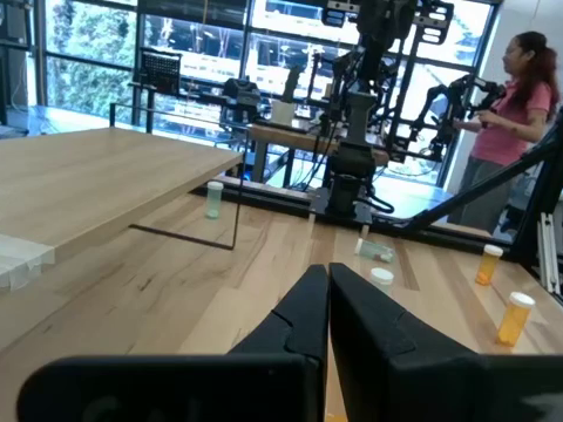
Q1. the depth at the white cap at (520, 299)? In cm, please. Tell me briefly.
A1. Roughly 44.4cm from the viewpoint.

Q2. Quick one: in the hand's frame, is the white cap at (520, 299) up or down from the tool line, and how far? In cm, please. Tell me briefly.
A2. Go 19.0cm down.

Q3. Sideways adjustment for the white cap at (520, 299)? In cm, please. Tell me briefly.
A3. I'd say 25.8cm right.

